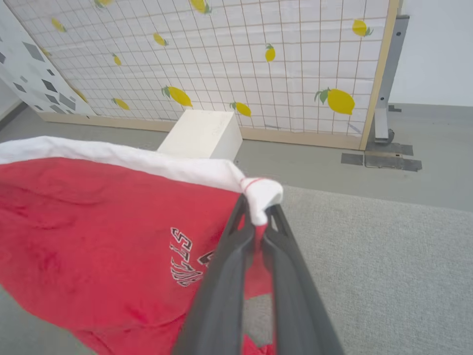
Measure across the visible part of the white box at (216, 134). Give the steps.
True span ≈ 27.4 cm
Edge pixels: (170, 131), (242, 137)
Span in pixels = √((242 - 170)² + (137 - 131)²) = 72 px
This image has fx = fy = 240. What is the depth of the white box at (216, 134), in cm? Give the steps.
Depth = focal length · true span / span in pixels = 240 · 27.4 / 72 = 91.3 cm
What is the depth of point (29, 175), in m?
0.175
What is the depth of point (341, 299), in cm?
27.4
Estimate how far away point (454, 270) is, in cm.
27.4
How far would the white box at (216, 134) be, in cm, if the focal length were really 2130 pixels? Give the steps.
Depth = focal length · true span / span in pixels = 2130 · 27.4 / 72 = 810.6 cm
